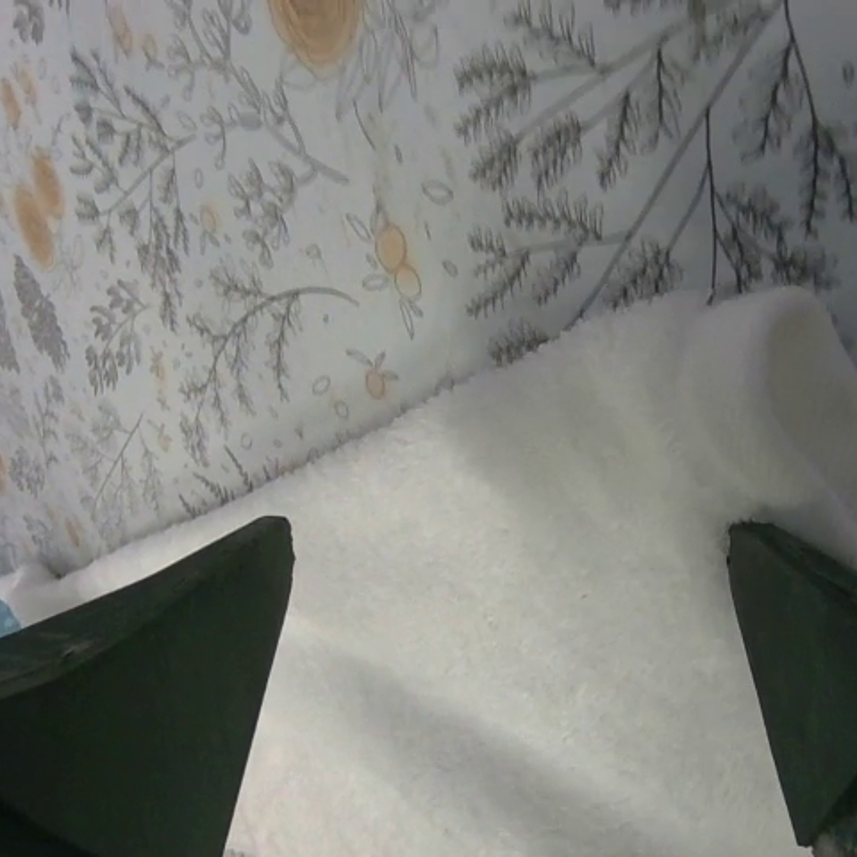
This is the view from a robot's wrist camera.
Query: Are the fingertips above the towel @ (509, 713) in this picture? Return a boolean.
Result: true
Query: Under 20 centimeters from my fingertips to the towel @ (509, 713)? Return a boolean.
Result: true
